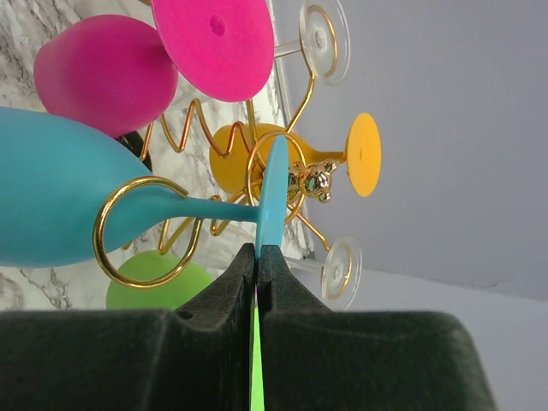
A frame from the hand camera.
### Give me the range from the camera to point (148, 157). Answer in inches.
17.8 in.

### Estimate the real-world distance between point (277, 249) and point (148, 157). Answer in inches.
14.6 in.

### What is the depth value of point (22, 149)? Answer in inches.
5.0 in.

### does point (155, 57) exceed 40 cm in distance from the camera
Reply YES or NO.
NO.

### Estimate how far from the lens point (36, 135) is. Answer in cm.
13.2 cm.

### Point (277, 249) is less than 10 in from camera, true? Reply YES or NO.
YES.

